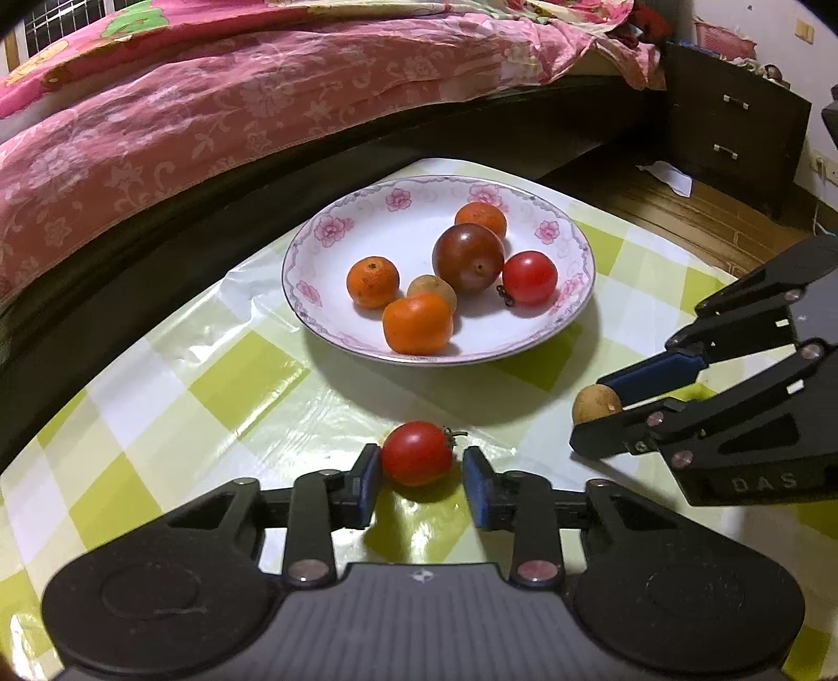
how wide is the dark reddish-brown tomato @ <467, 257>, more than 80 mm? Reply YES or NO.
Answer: NO.
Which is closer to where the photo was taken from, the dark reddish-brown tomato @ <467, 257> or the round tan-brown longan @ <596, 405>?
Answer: The round tan-brown longan.
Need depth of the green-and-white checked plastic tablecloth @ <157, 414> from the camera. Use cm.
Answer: Roughly 18.2 cm.
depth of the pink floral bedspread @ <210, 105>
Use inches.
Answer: Roughly 7.7 in.
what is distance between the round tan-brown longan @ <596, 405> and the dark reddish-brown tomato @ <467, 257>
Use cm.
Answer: Roughly 10.0 cm.
